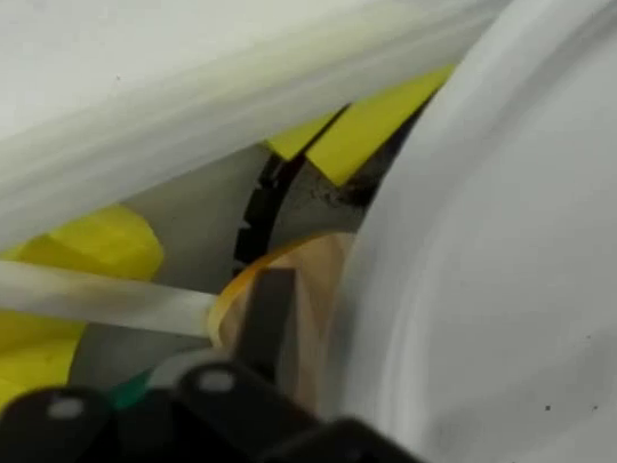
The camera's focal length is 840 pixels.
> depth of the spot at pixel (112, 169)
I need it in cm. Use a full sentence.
Along the camera's viewing axis, the spot at pixel (112, 169) is 14.6 centimetres out.
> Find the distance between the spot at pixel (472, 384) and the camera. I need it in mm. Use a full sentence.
The distance from the camera to the spot at pixel (472, 384) is 193 millimetres.
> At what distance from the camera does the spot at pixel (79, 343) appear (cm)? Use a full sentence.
Measured from the camera, the spot at pixel (79, 343) is 27.1 centimetres away.
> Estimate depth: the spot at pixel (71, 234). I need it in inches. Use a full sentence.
The distance between the lens and the spot at pixel (71, 234) is 9.4 inches.
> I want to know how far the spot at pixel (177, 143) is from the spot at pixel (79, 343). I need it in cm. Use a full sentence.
The actual distance between the spot at pixel (177, 143) and the spot at pixel (79, 343) is close to 14.3 centimetres.
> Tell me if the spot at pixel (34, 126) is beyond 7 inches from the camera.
Yep.
